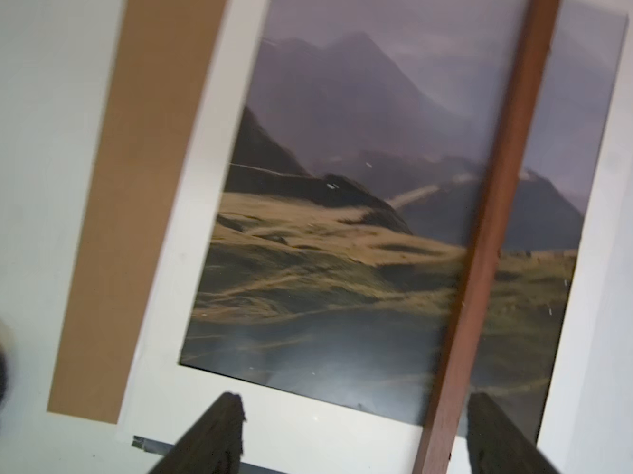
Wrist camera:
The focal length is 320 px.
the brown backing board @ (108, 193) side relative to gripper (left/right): Left
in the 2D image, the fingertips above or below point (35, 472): Above
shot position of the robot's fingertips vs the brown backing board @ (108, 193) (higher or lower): Lower
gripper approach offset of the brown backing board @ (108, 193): 14.8 centimetres
